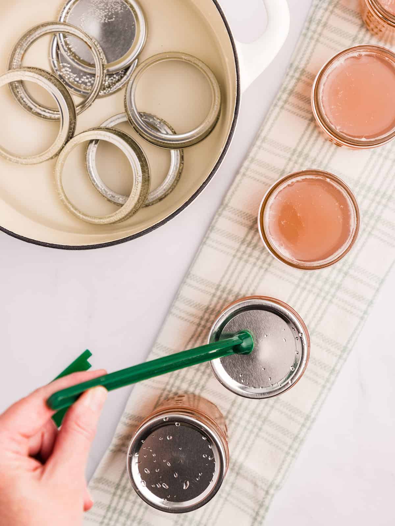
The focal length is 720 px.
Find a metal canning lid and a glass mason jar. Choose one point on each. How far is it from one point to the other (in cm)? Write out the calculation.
Metal canning lid: pixel (267, 351), depth ≈ 51.8 cm
Glass mason jar: pixel (179, 454), depth ≈ 51.9 cm
Offset across the image ≈ 9.8 cm
Depth offset = 51.9 − 51.8 = 0.1 cm
Total distance = √(offset across the image² + depth offset²) = √(9.8² + 0.1²) = 9.8 cm
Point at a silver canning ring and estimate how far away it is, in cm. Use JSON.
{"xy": [154, 193], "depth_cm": 53.1}
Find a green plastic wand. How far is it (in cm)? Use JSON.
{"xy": [156, 369], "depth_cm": 45.4}
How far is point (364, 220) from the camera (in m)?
0.53
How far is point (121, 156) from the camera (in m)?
0.53
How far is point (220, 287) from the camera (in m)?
0.54
